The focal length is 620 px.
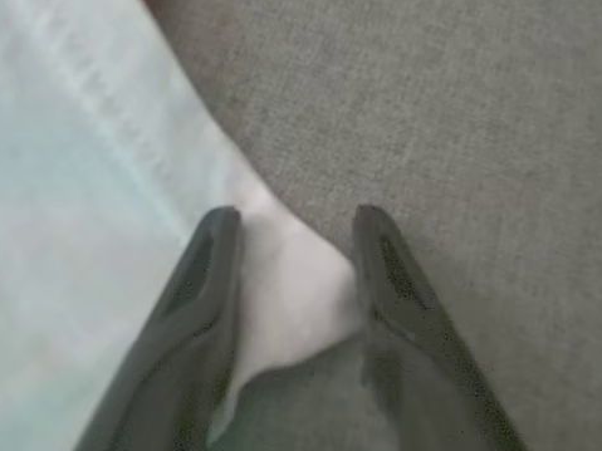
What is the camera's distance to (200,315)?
9.9 cm

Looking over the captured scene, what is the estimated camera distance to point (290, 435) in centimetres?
8.8

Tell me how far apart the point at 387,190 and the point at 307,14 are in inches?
1.60

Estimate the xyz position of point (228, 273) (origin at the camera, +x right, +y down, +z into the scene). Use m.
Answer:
(-0.013, 0.008, 0.107)

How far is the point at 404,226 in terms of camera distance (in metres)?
0.098

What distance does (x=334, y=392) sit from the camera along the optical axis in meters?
0.094

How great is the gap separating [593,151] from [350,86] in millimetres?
44

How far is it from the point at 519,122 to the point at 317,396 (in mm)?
59

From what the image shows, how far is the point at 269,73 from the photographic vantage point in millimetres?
109

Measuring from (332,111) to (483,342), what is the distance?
0.148 ft

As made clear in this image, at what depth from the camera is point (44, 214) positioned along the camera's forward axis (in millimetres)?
124

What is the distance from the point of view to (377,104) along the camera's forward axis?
10.7cm

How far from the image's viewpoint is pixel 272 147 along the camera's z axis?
0.335ft

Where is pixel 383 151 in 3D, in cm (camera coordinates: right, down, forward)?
(1.4, -1.3, 10.3)

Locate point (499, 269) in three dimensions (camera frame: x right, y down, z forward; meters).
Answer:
(0.031, 0.007, 0.096)

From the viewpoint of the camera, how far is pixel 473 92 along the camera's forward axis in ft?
0.363
